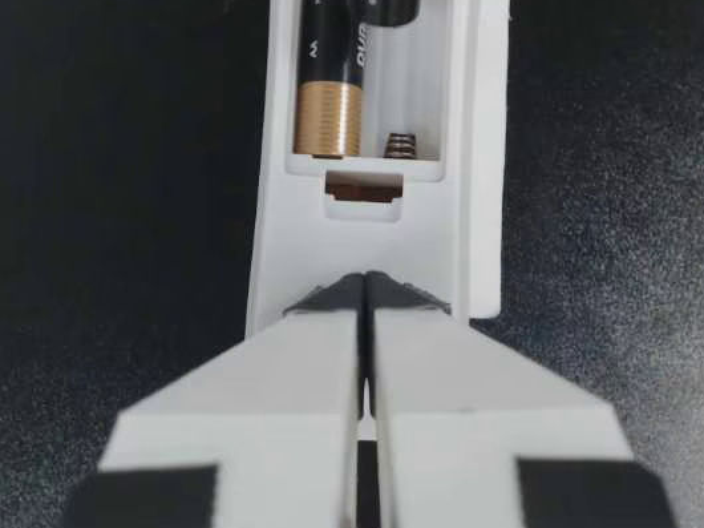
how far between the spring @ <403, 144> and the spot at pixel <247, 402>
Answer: approx. 102 mm
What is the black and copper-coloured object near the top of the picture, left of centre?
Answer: It is a battery.
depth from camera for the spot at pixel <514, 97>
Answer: approx. 190 mm
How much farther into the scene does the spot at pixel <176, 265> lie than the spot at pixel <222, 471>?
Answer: approx. 130 mm
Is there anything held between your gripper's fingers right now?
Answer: No, your fingers are close together with no object visible between them.
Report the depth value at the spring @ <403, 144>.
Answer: approx. 164 mm
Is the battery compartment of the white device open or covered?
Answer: Open, with no cover on
